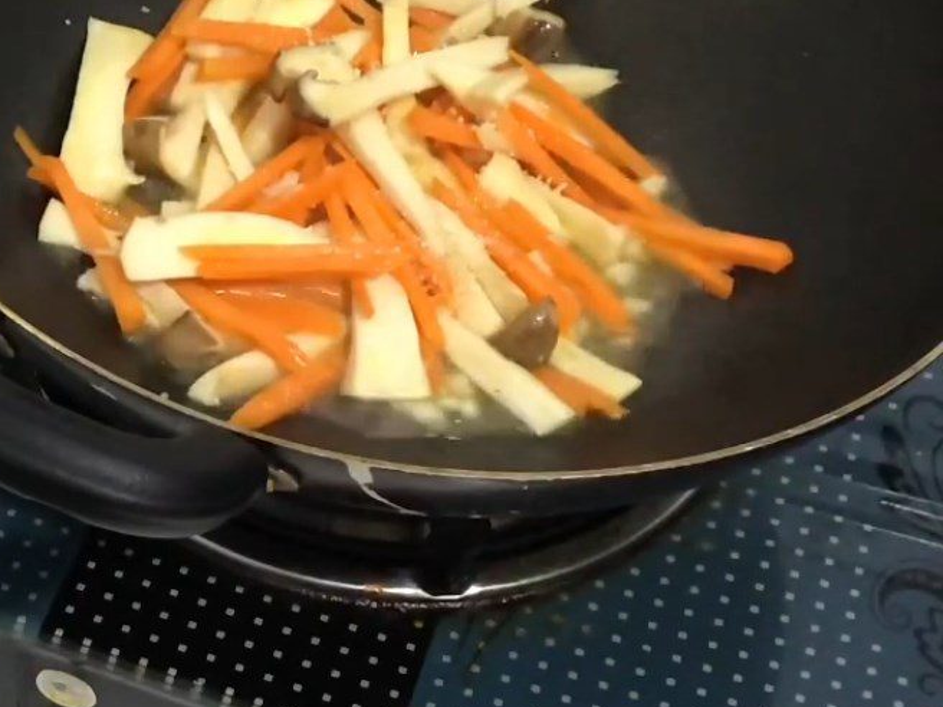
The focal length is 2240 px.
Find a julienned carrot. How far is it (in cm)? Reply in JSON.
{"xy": [292, 260], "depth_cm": 68.8}
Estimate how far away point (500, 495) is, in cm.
58.5
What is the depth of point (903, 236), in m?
0.69
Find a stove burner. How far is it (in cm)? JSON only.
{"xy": [430, 552], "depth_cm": 68.1}
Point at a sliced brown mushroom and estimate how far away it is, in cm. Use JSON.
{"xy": [194, 347], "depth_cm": 68.8}
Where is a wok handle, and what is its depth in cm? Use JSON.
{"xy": [40, 428], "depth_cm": 56.4}
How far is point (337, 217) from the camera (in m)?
0.72
